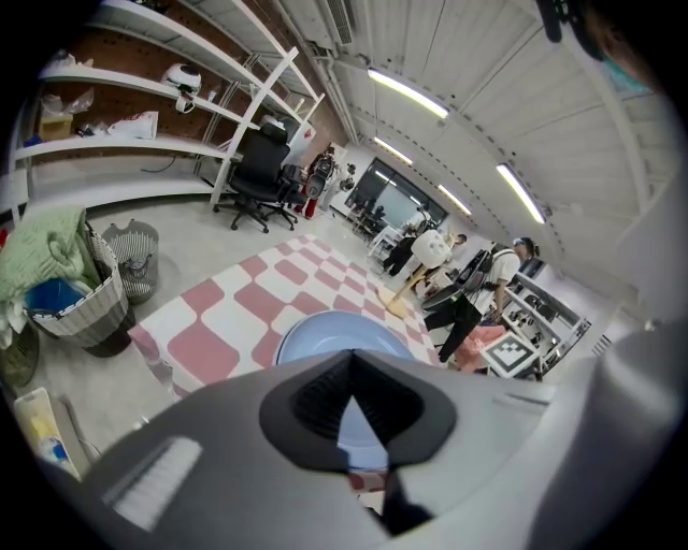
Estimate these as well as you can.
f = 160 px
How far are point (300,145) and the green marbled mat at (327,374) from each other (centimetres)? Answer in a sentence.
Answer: I can't answer that: there isn't a green marbled mat in the photo.
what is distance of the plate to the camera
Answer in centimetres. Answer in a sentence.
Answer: Seen from the camera, the plate lies at a depth of 29.2 centimeters.
